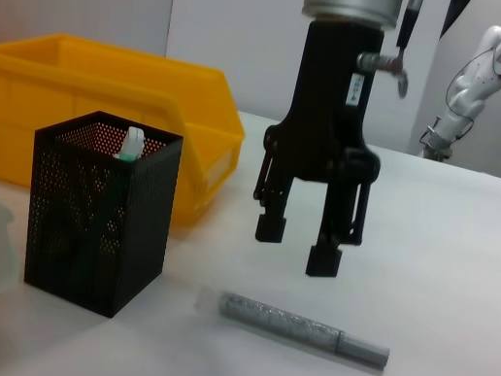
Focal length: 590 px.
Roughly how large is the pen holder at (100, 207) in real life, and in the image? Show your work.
Physical span ≈ 13.3 cm
Opposite edges: (82, 306), (112, 116)
Span in the image = √((112 - 82)² + (306 - 116)²) = 192 px
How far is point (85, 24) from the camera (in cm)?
72.0
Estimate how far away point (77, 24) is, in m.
0.701
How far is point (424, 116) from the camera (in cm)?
266.3
